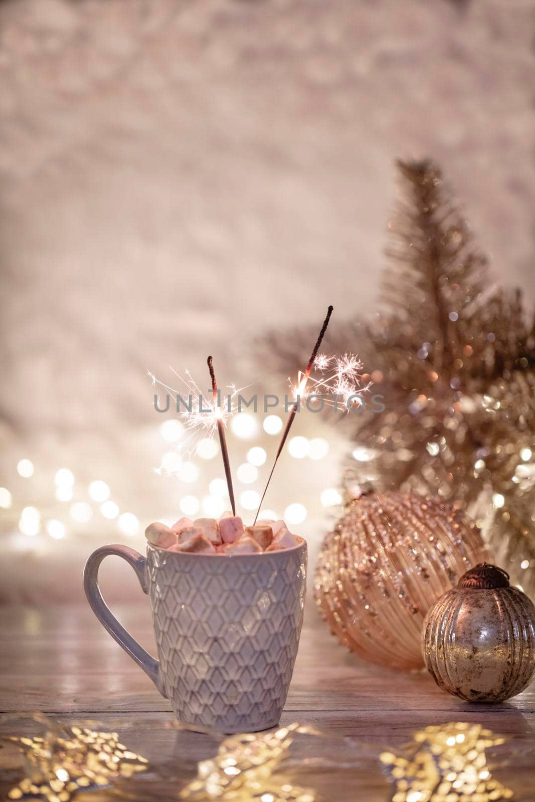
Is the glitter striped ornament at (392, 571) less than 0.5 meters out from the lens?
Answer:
No.
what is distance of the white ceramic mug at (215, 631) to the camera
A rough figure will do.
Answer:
Approximately 0.61 meters.
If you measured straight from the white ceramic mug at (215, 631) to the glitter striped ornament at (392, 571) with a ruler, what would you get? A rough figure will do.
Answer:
Best guess: 0.14 meters.
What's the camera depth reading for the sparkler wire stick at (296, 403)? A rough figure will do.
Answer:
The camera is 0.69 meters from the sparkler wire stick at (296, 403).
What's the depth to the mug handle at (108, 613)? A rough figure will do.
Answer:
It's about 0.66 meters away.
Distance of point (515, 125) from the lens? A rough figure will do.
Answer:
It's roughly 0.95 meters from the lens.
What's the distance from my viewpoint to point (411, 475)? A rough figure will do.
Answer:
Roughly 0.82 meters.
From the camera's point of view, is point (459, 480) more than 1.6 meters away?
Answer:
No.
